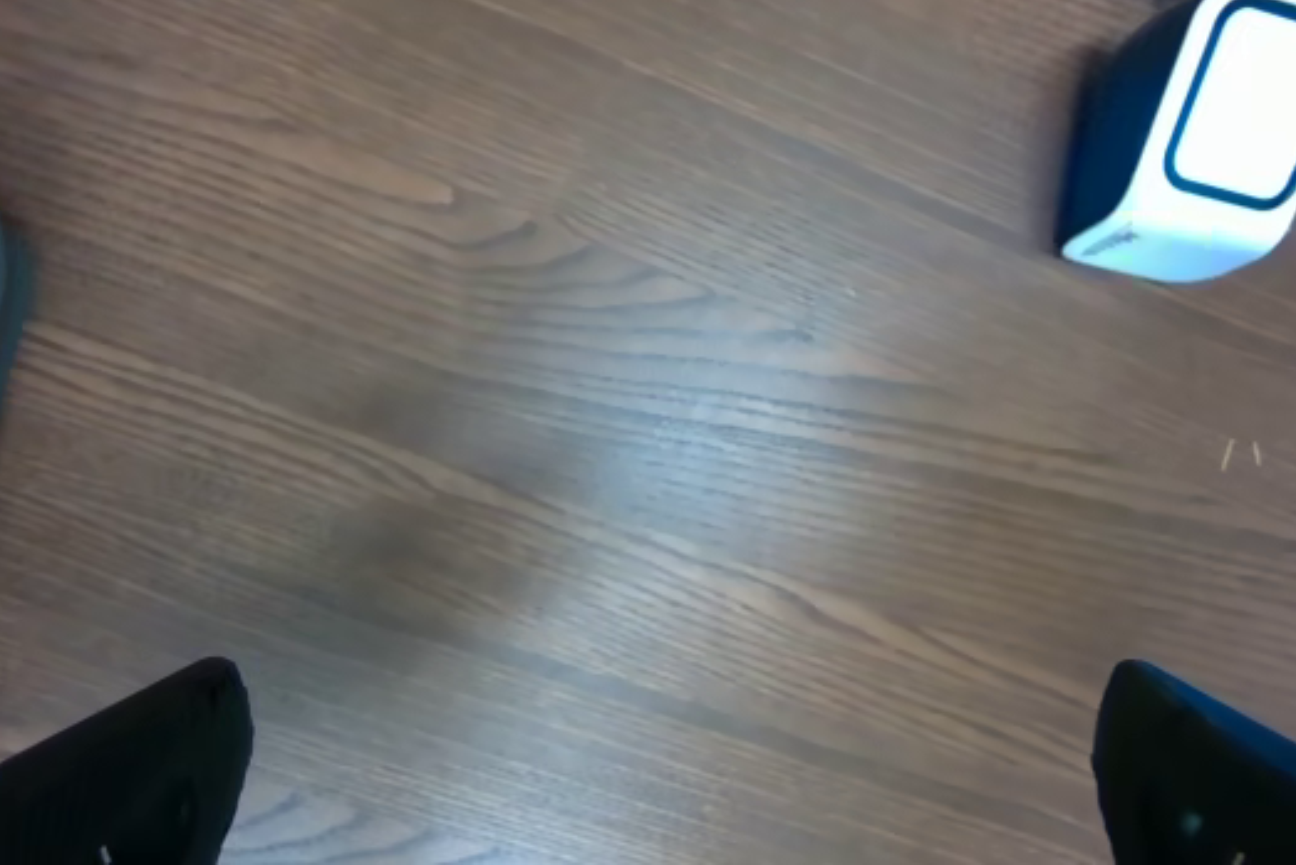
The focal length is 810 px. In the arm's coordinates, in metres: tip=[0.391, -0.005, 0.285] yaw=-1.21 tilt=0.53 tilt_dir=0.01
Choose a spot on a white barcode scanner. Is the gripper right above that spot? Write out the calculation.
White barcode scanner: at (1215, 97)
Spot straight below the gripper: (535, 514)
Offset right in the picture ~ 0.296 m
Offset up in the picture ~ 0.191 m
Picture right, in the arm's axes = (cos(yaw), sin(yaw)) = (cos(-1.21), sin(-1.21)) = (0.353, -0.936)
Picture up, in the arm's axes = (-sin(yaw), cos(yaw)) = (0.936, 0.353)
Move = offset right * picture right + offset up * picture up = 0.296 * (0.353, -0.936) + 0.191 * (0.936, 0.353) = (0.283, -0.210) m
New position = tip + move = (0.391, -0.005) + (0.283, -0.210) = (0.674, -0.215) m
Length of the move = sqrt(0.283**2 + (-0.210)**2) = 0.352 m
Lined up (within 0.02 m)? 0.352 >= 0.02, so no
